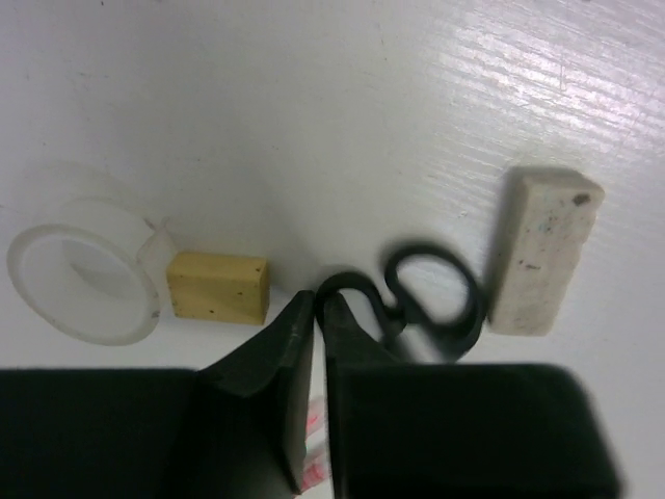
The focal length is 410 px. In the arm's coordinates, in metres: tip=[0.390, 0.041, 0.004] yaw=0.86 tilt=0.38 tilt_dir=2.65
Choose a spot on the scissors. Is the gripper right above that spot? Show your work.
Scissors: pixel (453, 337)
Spot straight below the gripper: (319, 299)
Error right in the picture ≈ 0.050 m
Error up in the picture ≈ -0.011 m
Picture right, in the arm's axes = (cos(yaw), sin(yaw)) = (cos(0.86), sin(0.86)) = (0.652, 0.758)
Picture up, in the arm's axes = (-sin(yaw), cos(yaw)) = (-0.758, 0.652)
Move = error right × picture right + error up × picture up = 0.050 × (0.652, 0.758) + (-0.011) × (-0.758, 0.652) = (0.041, 0.031) m
New position = tip + move = (0.390, 0.041) + (0.041, 0.031) = (0.431, 0.072) m
Length of the move = √(0.041² + 0.031²) = 0.051 m
Lined up (within 0.02 m)? 0.051 ≥ 0.02, so no
